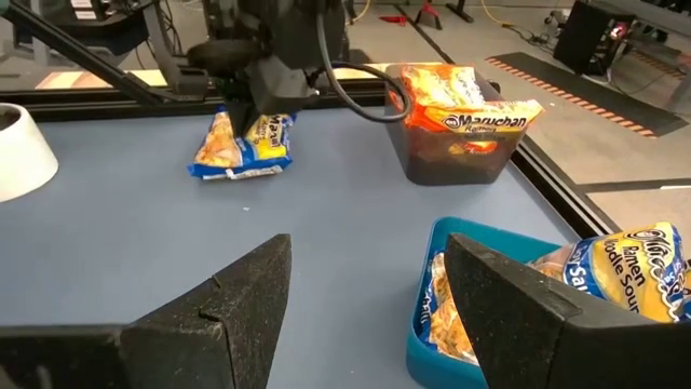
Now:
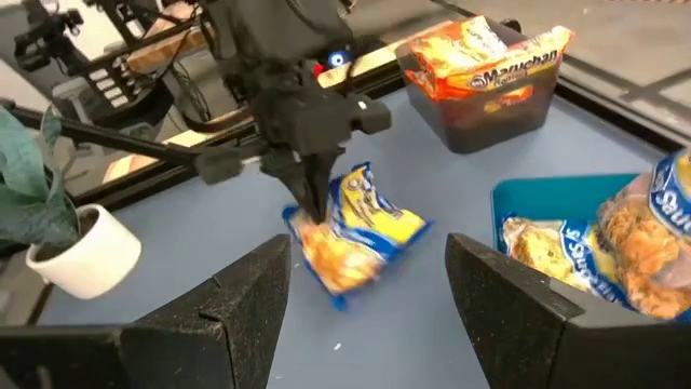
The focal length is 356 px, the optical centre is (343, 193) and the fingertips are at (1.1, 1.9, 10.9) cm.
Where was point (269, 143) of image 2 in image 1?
[235, 93]
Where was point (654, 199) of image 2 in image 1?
[568, 270]
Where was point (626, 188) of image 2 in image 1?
[548, 256]
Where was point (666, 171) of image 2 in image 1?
[584, 249]
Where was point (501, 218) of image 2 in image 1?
[434, 251]
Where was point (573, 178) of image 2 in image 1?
[507, 233]
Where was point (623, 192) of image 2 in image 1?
[544, 259]
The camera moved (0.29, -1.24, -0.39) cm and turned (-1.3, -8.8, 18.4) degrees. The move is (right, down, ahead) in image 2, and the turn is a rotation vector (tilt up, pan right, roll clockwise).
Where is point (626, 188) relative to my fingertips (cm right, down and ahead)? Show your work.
Same point in image 1: (548, 256)
Lens distortion: small
Corrected for the turn = (548, 256) rotated by (1.3, 8.8, -18.4) degrees = (637, 170)
Parallax in y = 170 - 188 = -18 px
Pixels from centre = 170 - 193 = -23 px
Depth = (focal length × move down - pixels from centre × move ahead) / parallax = (356 × (-1.24) - (-23) × (-0.39)) / (-18) = (-441.44 - 8.97) / (-18) = -450.41 / (-18) = 25.0 cm
Right of the camera ≈ 20.2 cm
Down from the camera ≈ -0.3 cm
Offset = (right, down, depth) - fingertips = (20.2, -0.3, 25.0) - (1.1, 1.9, 10.9) = (19.1, -2.2, 14.1) cm
Would closing now pinch that exact spot? no
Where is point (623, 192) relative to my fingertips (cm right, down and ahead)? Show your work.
Same point in image 1: (544, 259)
Lens distortion: small
Corrected for the turn = (544, 259) rotated by (1.3, 8.8, -18.4) degrees = (633, 174)
Parallax in y = 174 - 192 = -18 px
Pixels from centre = 174 - 193 = -19 px
Depth = (focal length × move down - pixels from centre × move ahead) / parallax = (356 × (-1.24) - (-19) × (-0.39)) / (-18) = (-441.44 - 7.41) / (-18) = -448.85 / (-18) = 24.9 cm
Right of the camera ≈ 19.8 cm
Down from the camera ≈ 0.0 cm
Offset = (right, down, depth) - fingertips = (19.8, 0.0, 24.9) - (1.1, 1.9, 10.9) = (18.7, -1.9, 14.0) cm
Would closing now pinch that exact spot? no
